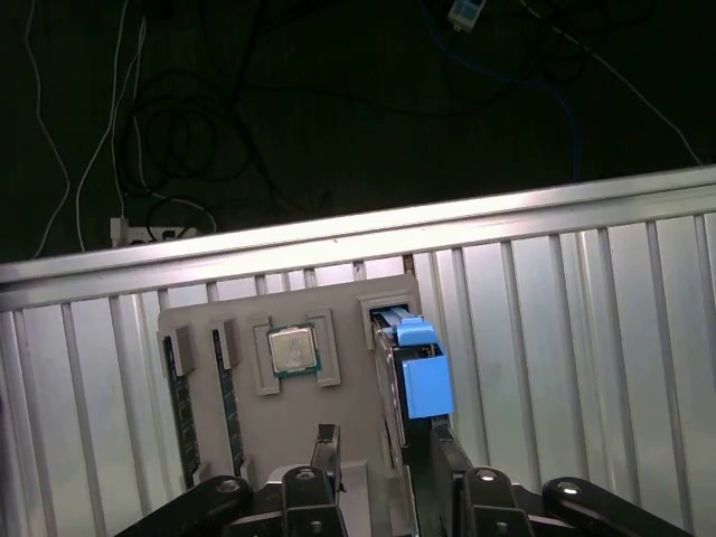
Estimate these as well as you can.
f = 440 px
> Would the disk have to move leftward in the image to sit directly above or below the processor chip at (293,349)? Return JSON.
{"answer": "yes"}
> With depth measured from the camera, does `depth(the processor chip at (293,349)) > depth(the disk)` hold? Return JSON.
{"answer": "yes"}
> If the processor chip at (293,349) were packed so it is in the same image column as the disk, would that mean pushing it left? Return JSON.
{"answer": "no"}
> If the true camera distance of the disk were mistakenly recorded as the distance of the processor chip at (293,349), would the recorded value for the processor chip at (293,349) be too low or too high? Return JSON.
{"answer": "too low"}
